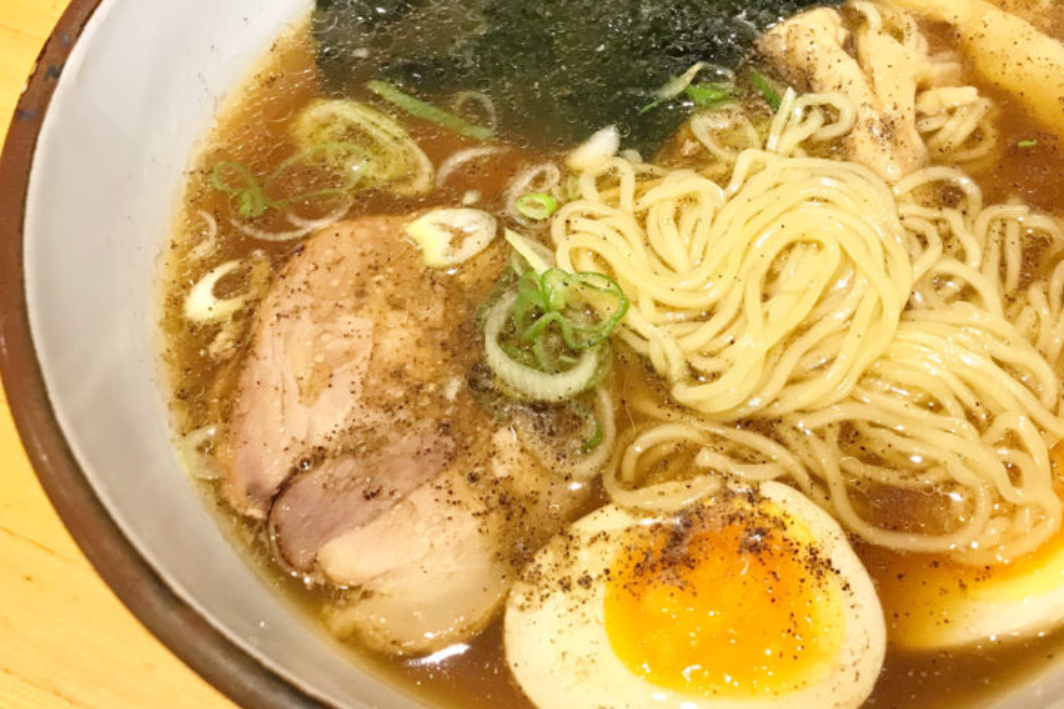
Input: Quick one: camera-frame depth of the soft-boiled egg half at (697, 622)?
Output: Depth: 0.189 m.
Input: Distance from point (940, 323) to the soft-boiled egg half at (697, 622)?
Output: It's about 0.063 m.
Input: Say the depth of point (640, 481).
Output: It's roughly 0.208 m from the lens.
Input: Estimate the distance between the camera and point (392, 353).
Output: The camera is 0.214 m from point (392, 353).
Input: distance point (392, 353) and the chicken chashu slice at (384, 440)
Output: About 0.015 m apart.
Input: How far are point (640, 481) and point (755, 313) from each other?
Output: Just about 0.033 m.
